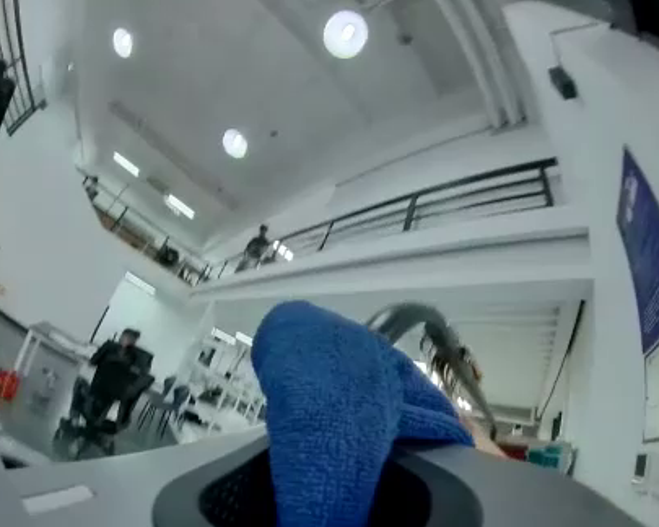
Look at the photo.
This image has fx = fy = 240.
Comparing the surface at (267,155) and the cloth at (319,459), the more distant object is the surface at (267,155).
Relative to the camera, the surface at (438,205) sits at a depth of two hundred thirty-five centimetres.
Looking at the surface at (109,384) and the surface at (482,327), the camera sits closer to the surface at (109,384).
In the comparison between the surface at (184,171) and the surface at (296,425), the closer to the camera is the surface at (296,425).
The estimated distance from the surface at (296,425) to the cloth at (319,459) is one centimetre.
